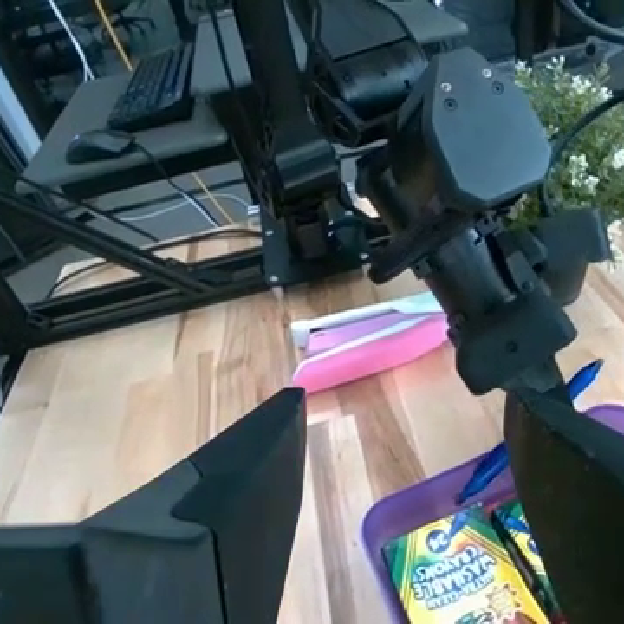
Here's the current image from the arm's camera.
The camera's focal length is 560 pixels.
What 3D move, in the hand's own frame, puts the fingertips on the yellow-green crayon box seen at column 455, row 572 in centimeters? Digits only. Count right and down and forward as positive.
+4.8, +21.9, +17.3

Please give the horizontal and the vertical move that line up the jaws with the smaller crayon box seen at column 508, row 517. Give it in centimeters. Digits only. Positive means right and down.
+8.8, +20.2

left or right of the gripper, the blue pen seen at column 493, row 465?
right

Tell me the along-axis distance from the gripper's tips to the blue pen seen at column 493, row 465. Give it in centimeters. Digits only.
24.2

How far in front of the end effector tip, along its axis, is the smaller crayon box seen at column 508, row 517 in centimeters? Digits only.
20.3

